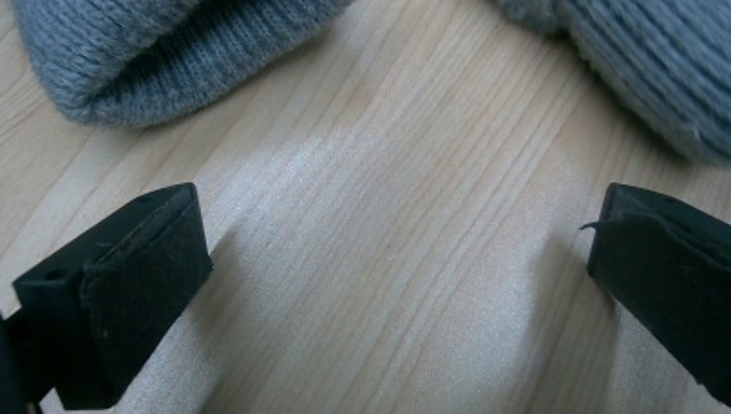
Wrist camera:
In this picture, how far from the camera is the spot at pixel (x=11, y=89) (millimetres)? ~118 mm
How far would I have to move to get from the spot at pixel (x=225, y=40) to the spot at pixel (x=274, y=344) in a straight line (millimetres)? ~78 mm
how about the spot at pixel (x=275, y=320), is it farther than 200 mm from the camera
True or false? false
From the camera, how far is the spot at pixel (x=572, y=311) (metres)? ~0.092 m
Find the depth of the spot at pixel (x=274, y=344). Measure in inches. ~3.5 in
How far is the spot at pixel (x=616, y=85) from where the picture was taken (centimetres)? ~10.6 cm
